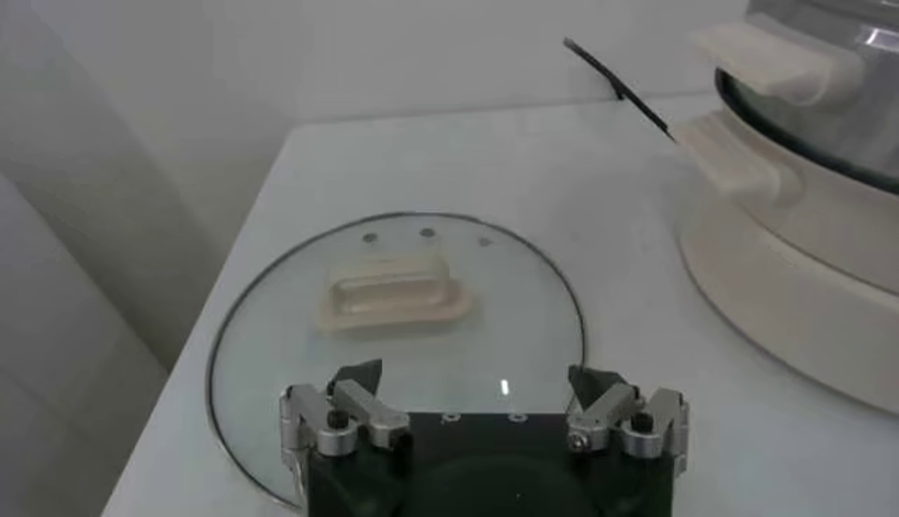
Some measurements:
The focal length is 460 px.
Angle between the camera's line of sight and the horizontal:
43°
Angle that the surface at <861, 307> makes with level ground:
85°
